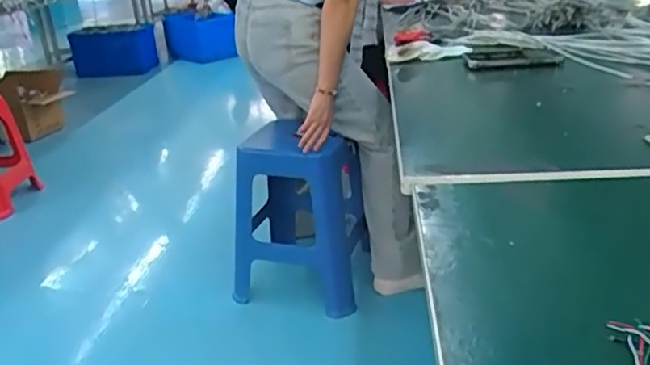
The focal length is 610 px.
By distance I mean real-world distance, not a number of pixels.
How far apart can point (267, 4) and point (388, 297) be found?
0.924 meters

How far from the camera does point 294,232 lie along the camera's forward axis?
85.19 inches

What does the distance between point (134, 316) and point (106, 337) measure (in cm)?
14.5

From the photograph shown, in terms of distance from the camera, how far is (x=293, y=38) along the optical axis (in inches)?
65.32

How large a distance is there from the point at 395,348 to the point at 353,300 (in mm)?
215

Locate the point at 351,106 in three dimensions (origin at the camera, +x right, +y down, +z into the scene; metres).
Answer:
(0.073, -0.208, 1.649)

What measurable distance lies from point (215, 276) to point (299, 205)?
0.395 meters

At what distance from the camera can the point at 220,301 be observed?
75.79 inches

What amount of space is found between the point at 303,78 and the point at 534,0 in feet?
2.337

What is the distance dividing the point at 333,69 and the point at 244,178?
0.420m

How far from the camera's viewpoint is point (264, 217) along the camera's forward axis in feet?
6.926

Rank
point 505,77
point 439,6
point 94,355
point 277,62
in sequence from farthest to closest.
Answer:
point 94,355 > point 439,6 > point 277,62 > point 505,77

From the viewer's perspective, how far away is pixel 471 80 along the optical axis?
1171 mm

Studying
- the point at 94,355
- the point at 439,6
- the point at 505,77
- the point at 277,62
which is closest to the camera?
the point at 505,77

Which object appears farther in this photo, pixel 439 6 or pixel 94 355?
pixel 94 355

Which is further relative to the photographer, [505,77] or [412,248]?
[412,248]

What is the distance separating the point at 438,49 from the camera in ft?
4.085

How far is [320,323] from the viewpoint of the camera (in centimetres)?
178.5

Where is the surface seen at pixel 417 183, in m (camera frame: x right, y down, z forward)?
(0.098, 0.001, 0.641)

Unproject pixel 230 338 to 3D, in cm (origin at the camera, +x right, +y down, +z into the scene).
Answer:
(-29.7, 49.2, 190.6)

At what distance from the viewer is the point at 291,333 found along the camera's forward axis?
1797 millimetres

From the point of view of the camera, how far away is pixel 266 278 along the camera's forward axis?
184.1 cm
